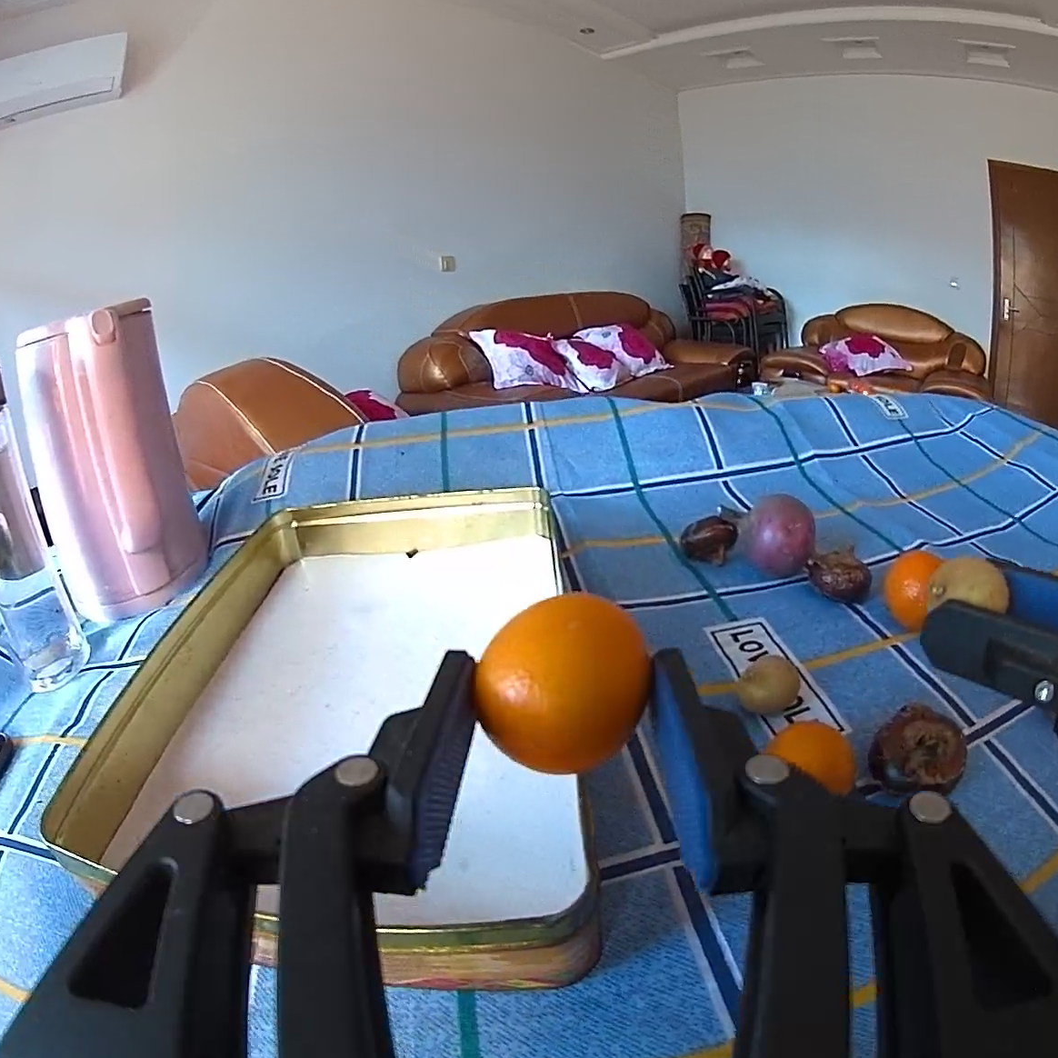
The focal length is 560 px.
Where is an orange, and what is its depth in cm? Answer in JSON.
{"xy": [560, 689], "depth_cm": 10.1}
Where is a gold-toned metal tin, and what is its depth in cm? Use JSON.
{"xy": [524, 952], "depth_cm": 10.9}
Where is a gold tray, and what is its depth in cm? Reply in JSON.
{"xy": [489, 541], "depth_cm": 37.2}
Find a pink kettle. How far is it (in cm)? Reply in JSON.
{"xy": [125, 529], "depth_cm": 28.0}
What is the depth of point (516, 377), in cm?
246.4
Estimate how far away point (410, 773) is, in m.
0.078
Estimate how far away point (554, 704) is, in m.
0.100
